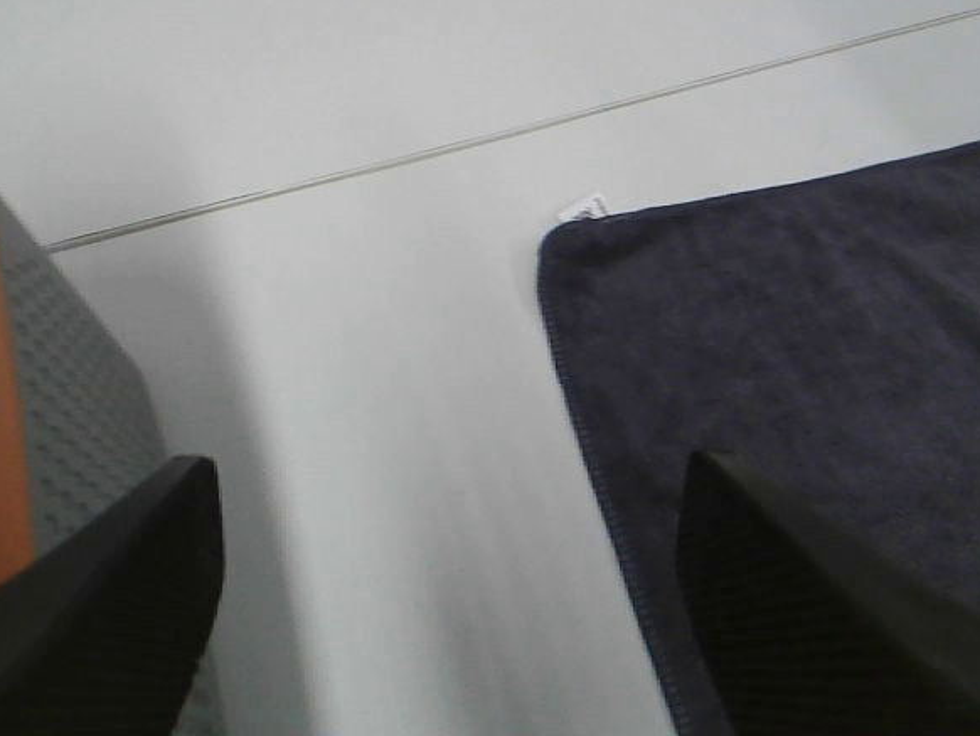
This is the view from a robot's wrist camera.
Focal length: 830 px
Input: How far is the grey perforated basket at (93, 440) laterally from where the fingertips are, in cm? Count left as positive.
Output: +11.5
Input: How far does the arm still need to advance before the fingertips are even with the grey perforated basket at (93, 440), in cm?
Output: 14.0
